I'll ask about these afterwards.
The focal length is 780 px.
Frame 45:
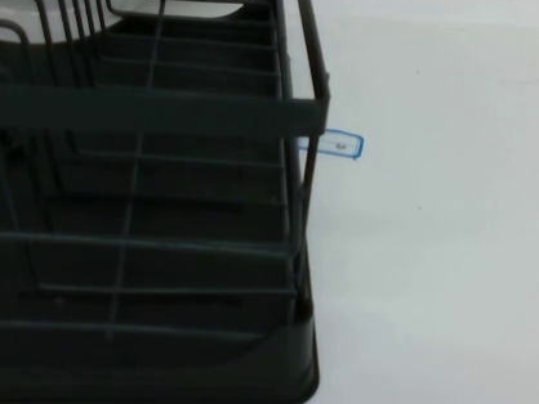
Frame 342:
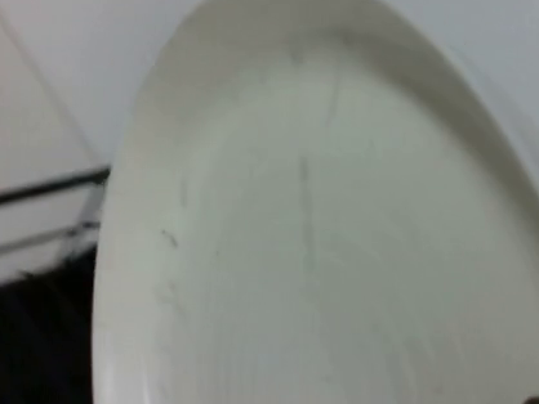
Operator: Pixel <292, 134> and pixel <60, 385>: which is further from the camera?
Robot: Pixel <60, 385>
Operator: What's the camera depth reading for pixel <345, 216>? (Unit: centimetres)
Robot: Approx. 19.0 cm
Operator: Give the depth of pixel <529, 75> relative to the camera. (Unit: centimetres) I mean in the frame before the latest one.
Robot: Approx. 49.2 cm
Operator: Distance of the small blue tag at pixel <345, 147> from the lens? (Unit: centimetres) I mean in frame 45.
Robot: Approx. 41.6 cm
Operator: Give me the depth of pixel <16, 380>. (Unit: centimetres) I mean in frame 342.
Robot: Approx. 45.3 cm
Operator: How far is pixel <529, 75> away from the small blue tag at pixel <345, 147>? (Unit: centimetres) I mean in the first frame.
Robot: Approx. 15.3 cm
